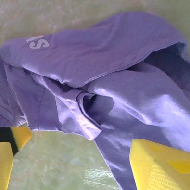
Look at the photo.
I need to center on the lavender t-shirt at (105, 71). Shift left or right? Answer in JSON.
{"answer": "right"}
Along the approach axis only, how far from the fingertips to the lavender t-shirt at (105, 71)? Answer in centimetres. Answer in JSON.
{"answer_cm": 14.4}
